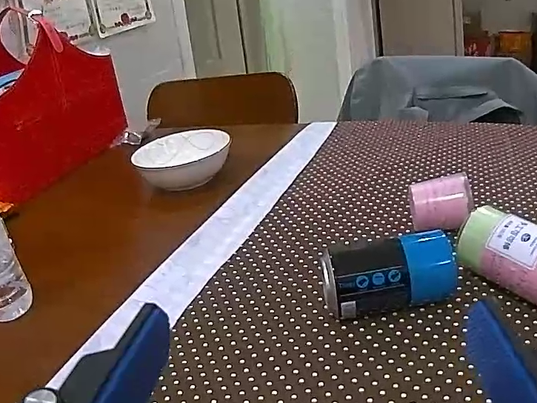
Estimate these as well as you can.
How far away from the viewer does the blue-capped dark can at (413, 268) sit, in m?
Close to 0.376 meters.
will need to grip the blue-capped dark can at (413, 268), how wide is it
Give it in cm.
The blue-capped dark can at (413, 268): about 6.2 centimeters.
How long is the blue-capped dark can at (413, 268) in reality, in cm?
Estimated 11.6 centimeters.
